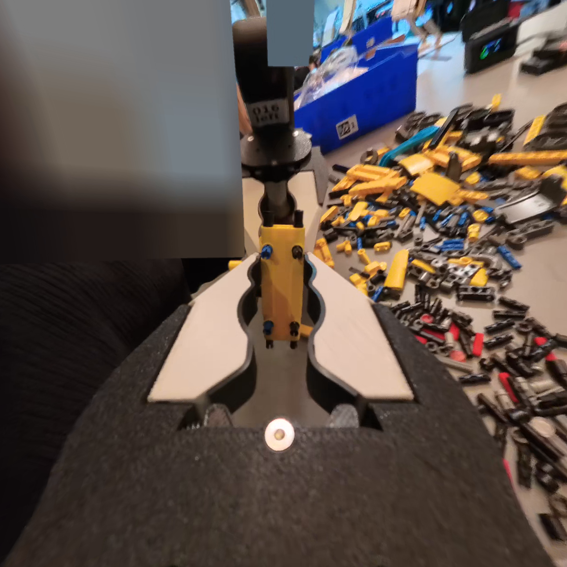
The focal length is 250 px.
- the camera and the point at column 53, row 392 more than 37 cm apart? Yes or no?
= no
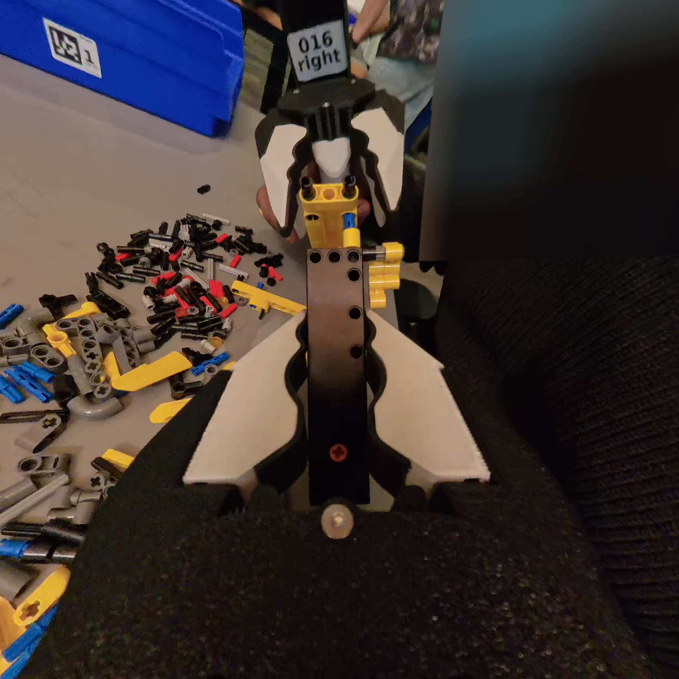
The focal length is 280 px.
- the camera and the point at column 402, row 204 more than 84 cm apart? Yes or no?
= no
